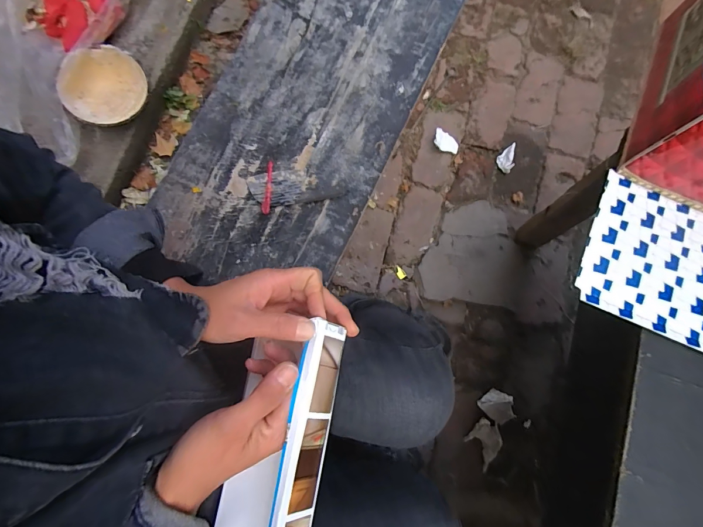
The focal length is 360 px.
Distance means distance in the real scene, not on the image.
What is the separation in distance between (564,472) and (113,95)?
1.083 meters

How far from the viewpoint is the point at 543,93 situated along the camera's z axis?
3.194 feet

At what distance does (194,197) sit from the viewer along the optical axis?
2.936ft

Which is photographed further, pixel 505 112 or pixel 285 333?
pixel 505 112

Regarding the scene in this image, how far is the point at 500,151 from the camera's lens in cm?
93.3

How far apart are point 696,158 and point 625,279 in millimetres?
122

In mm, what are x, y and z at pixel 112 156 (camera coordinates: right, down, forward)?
(-549, -247, 816)

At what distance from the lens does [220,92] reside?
0.941 m

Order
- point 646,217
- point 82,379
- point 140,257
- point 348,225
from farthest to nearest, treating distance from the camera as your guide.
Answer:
1. point 348,225
2. point 646,217
3. point 140,257
4. point 82,379

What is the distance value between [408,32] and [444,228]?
0.559m

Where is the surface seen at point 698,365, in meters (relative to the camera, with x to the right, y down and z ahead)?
(0.336, 0.099, 0.344)

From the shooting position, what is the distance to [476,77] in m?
0.990

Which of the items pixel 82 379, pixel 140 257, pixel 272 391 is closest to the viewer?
pixel 82 379

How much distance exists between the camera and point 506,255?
0.881 m

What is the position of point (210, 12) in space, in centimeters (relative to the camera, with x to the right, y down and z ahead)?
(-38.5, -68.3, 96.8)

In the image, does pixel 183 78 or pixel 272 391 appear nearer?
pixel 272 391

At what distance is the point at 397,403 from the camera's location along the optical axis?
13.43 inches

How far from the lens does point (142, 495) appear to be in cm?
25.7

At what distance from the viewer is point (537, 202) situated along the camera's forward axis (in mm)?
913

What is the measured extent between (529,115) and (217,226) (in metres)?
0.870

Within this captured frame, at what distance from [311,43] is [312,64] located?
59 mm

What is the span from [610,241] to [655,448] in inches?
7.74
